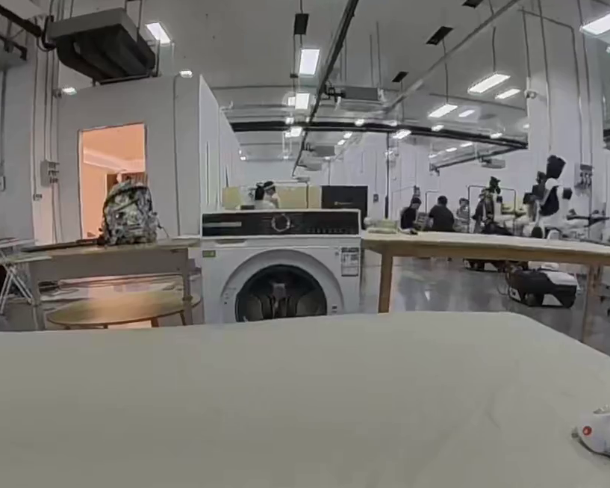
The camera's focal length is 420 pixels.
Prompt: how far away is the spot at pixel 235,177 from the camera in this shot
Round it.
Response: 8.65m

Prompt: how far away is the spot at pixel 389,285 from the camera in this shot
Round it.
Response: 1.65m

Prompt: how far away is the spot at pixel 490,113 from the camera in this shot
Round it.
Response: 8.19m

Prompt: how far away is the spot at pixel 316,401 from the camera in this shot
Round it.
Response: 0.56m

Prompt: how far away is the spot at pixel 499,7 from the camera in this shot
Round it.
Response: 7.00m

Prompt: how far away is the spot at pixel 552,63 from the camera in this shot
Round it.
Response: 5.76m

